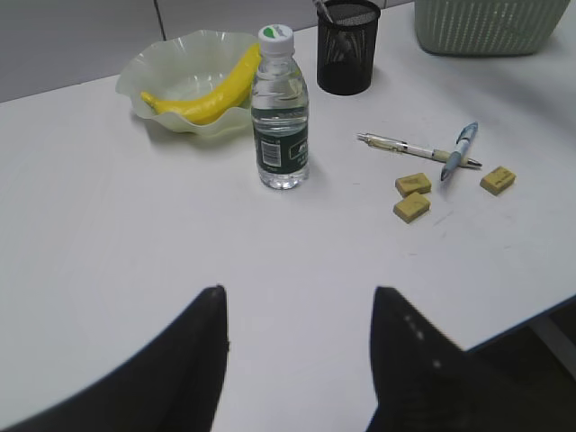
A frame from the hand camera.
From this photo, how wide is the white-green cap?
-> 3 centimeters.
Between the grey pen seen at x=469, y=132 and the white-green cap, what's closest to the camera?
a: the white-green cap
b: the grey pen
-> a
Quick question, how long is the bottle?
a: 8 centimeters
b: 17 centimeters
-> b
